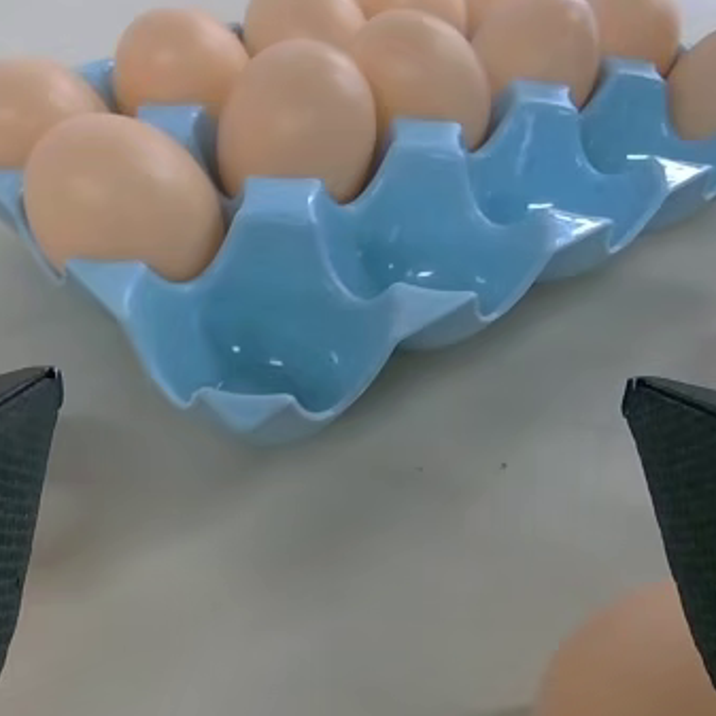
> the corner egg located at (113, 194), width
[centimeters] Tell me briefly.
About 4.1cm.
